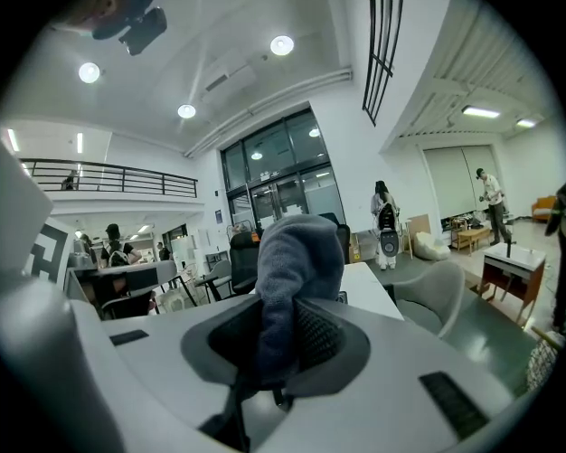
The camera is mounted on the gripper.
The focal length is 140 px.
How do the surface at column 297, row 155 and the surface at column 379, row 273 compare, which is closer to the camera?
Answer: surface at column 379, row 273
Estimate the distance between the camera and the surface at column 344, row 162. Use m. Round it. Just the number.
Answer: 3.0
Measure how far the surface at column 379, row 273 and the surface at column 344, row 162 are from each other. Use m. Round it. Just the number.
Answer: 2.6
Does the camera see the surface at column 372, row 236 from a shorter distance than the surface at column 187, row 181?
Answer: Yes
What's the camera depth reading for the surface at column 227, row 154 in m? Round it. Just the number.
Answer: 4.6
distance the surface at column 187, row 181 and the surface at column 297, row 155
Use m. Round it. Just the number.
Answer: 3.9
